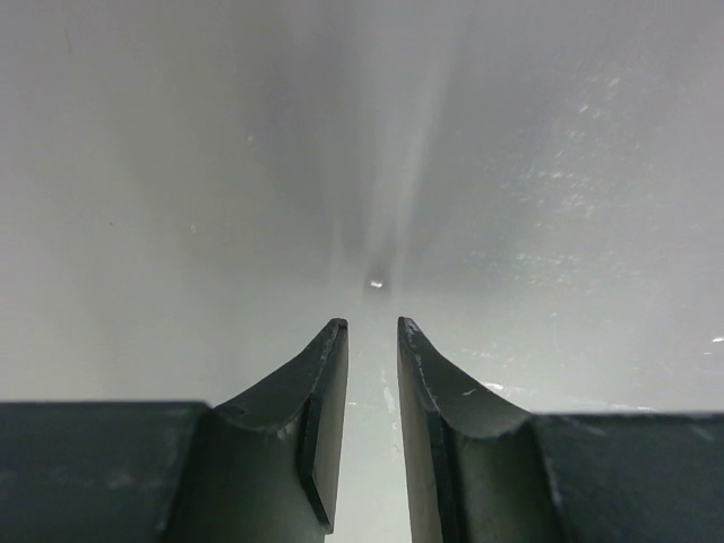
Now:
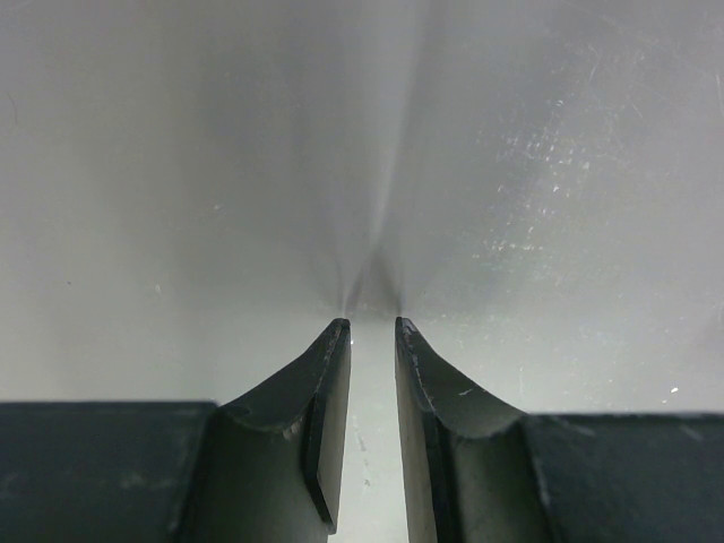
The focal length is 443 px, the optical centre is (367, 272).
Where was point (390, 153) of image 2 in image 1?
[417, 75]
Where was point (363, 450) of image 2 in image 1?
[392, 411]
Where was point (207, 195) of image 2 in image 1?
[242, 126]
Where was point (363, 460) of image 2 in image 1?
[392, 423]
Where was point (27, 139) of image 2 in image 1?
[79, 74]
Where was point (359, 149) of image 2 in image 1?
[387, 73]
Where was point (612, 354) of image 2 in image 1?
[649, 297]
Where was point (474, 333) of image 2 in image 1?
[504, 273]
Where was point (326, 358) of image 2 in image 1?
on the gripper
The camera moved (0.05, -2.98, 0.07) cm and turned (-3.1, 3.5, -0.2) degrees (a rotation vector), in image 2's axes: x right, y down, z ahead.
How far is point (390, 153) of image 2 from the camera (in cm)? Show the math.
Match in image 1: (417, 75)
Lens distortion: small
Corrected for the turn = (417, 75) rotated by (3.1, -3.5, 0.2) degrees = (391, 47)
Parallax in y = 47 - 153 = -106 px
Pixels from centre = 47 - 272 = -225 px
Depth = (focal length · move down - pixels from centre · move ahead) / parallax = (443 · (-2.98) - (-225) · 0.07) / (-106) = (-1320.14 - (-15.75)) / (-106) = -1304.39 / (-106) = 12.3 cm
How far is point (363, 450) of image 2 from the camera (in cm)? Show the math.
Match in image 1: (392, 411)
Lens distortion: small
Corrected for the turn = (392, 411) rotated by (3.1, -3.5, 0.2) degrees = (364, 385)
Parallax in y = 385 - 450 = -65 px
Pixels from centre = 385 - 272 = 113 px
Depth = (focal length · move down - pixels from centre · move ahead) / parallax = (443 · (-2.98) - 113 · 0.07) / (-65) = (-1320.14 - 7.91) / (-65) = -1328.05 / (-65) = 20.4 cm
